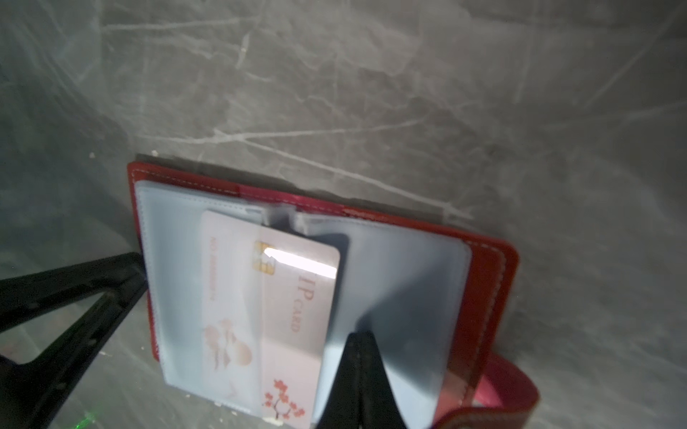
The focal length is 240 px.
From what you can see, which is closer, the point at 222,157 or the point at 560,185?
the point at 560,185

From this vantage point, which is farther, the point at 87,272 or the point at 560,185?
the point at 87,272

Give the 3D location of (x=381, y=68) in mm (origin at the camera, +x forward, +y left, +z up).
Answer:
(74, -7, 40)

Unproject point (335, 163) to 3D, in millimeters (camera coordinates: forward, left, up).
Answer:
(84, 8, 14)

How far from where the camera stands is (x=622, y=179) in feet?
0.217

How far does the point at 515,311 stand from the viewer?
8.2cm

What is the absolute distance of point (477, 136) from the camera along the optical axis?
72 mm

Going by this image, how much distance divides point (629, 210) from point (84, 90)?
0.671ft

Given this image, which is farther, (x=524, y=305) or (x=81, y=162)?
(x=81, y=162)

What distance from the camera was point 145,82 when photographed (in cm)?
9.6

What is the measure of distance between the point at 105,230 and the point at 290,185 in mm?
113

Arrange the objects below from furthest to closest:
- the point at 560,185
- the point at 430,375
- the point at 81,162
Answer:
the point at 81,162 > the point at 430,375 > the point at 560,185

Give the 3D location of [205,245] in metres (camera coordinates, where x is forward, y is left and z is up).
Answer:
(0.096, 0.062, -0.015)

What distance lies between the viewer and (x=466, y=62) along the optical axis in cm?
6.8

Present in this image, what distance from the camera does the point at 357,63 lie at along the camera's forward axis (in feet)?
0.245

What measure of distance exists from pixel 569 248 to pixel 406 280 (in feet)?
0.165

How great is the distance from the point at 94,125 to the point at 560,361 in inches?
8.19

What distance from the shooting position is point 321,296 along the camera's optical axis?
91mm

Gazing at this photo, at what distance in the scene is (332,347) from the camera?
0.099m

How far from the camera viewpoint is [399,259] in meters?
0.084

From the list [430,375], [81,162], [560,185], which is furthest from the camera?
[81,162]

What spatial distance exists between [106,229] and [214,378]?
0.298 feet

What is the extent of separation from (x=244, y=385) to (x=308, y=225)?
0.272 ft
